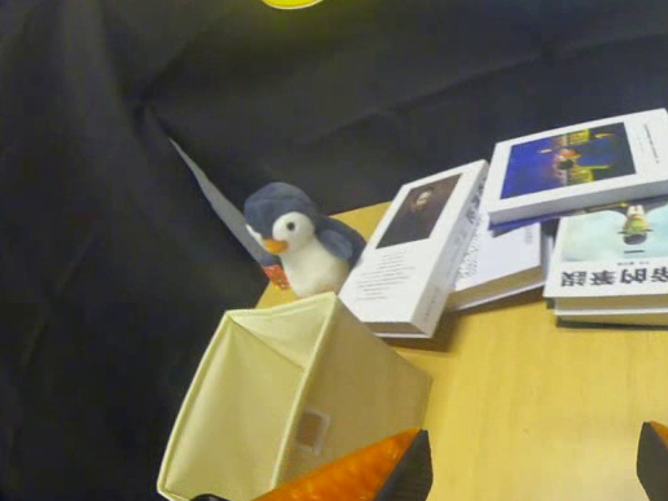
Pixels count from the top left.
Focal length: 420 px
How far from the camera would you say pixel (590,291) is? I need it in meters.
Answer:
The camera is 0.312 meters from pixel (590,291).
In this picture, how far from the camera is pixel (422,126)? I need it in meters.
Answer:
Maybe 0.742 meters.
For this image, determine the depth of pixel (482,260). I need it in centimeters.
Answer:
Maybe 44.9 centimeters.
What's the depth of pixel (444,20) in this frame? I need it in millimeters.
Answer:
I'd say 574 millimeters.
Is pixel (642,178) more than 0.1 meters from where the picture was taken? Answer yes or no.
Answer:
yes
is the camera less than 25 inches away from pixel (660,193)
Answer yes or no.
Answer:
yes
